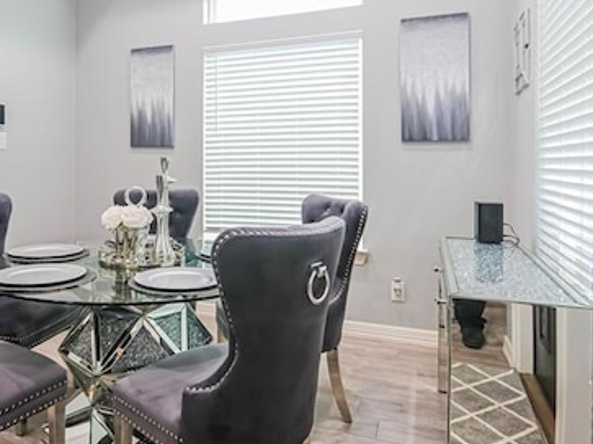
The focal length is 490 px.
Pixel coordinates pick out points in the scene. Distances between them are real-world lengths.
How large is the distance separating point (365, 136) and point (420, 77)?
1.68ft

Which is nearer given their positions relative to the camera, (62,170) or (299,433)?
(299,433)

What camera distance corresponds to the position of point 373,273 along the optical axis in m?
3.43

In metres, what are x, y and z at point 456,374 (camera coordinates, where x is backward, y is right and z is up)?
(-1.68, 0.49, -0.48)

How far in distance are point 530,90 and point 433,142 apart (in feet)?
2.41

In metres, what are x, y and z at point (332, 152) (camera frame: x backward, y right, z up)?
(-3.44, 0.24, 0.50)

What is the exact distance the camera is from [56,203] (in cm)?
384

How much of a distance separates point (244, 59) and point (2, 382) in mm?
2742

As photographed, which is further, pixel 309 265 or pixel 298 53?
pixel 298 53

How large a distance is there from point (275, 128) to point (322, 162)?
1.45 ft

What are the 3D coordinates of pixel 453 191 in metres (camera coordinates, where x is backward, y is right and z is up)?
(-3.24, 0.98, 0.21)

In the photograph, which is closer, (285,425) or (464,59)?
(285,425)

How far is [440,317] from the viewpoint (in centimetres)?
280

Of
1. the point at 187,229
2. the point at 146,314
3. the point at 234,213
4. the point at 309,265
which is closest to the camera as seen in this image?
the point at 309,265

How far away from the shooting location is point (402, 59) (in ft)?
10.5

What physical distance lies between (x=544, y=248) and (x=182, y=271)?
1.66m

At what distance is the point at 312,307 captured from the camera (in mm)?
1323

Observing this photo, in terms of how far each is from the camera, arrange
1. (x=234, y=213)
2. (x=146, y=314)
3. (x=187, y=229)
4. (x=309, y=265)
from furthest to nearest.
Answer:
(x=234, y=213)
(x=187, y=229)
(x=146, y=314)
(x=309, y=265)

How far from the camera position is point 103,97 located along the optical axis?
3.90 meters

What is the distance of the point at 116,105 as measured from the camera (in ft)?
12.7

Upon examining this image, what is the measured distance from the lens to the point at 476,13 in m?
3.09

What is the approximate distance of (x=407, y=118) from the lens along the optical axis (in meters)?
3.23

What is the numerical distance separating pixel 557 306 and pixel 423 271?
5.77 ft
